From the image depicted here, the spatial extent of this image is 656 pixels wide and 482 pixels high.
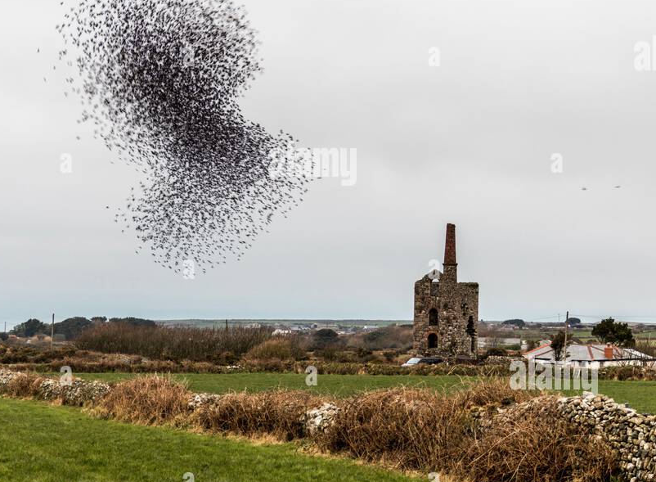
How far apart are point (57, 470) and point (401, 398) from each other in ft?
21.6

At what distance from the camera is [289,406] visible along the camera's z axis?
19120 mm

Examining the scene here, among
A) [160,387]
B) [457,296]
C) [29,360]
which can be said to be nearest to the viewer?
[160,387]

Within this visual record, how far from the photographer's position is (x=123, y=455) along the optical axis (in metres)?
16.0

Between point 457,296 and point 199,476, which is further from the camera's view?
point 457,296

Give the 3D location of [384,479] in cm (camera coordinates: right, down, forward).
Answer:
(96, 404, 1378)

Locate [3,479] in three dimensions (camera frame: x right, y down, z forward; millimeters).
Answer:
(-5268, 3874, 13080)

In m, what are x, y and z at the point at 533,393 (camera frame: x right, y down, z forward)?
(4.05, 2.99, 16.00)

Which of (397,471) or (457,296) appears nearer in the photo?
(397,471)

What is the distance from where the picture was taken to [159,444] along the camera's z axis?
57.9 ft

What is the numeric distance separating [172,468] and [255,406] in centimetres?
514

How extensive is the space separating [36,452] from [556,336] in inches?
2144

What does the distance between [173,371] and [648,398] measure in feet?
93.5

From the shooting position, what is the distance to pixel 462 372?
49.4 m

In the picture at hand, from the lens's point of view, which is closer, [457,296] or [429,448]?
[429,448]

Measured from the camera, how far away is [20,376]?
1286 inches

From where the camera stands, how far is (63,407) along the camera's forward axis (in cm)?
2692

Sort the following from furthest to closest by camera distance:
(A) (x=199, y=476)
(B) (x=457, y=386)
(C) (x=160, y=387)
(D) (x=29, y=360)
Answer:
1. (D) (x=29, y=360)
2. (C) (x=160, y=387)
3. (B) (x=457, y=386)
4. (A) (x=199, y=476)

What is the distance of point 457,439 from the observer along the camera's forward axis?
1465 cm

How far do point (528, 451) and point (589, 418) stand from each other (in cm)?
123

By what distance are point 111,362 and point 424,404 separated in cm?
4340

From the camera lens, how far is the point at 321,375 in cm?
4728

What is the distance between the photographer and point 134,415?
2246 centimetres
